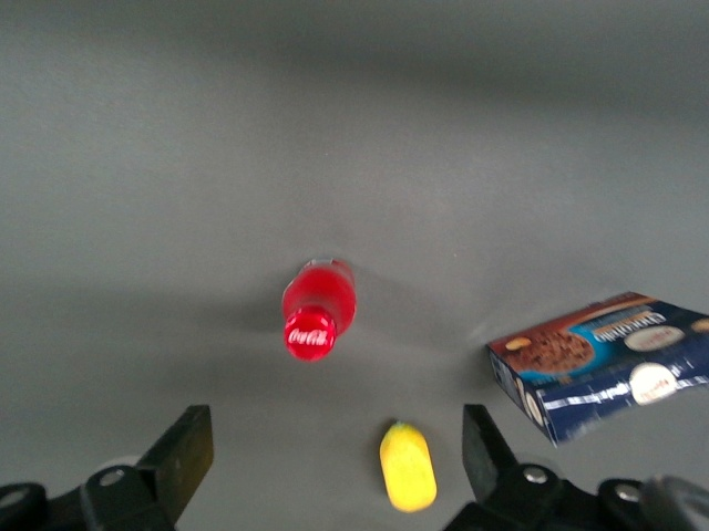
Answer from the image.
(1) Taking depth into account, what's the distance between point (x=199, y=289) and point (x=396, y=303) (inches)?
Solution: 7.4 inches.
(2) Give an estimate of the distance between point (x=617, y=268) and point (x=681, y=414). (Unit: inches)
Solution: 6.8 inches.
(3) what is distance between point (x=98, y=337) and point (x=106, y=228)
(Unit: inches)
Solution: 4.2 inches.
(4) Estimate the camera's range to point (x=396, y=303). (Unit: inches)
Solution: 16.2 inches.
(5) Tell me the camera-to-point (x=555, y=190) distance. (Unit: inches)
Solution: 16.0 inches.
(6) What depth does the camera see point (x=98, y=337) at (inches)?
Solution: 15.9 inches.
